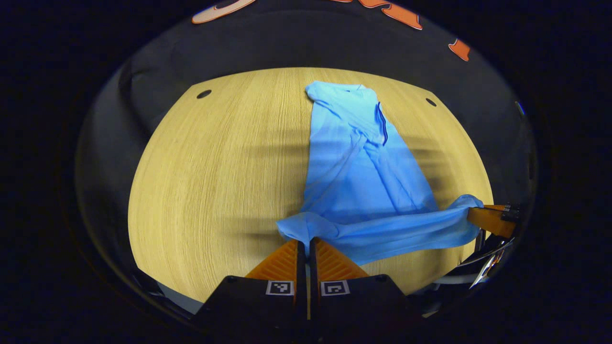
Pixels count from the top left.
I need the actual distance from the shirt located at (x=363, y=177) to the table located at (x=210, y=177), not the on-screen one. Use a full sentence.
A string stretched from the shirt located at (x=363, y=177) to the table located at (x=210, y=177) would measure 265 mm.
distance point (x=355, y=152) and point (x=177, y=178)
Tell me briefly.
From point (x=355, y=152) to point (x=177, y=178) it is 356 mm.
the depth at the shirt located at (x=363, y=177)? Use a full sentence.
From the viewpoint of this photo, the shirt located at (x=363, y=177) is 231 mm away.
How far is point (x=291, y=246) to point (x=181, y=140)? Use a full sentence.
The segment joining point (x=291, y=246) and point (x=181, y=140) has a length of 387 mm.
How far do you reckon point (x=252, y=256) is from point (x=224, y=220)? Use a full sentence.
Taking depth into account, point (x=252, y=256) and point (x=224, y=220) are 76 mm apart.
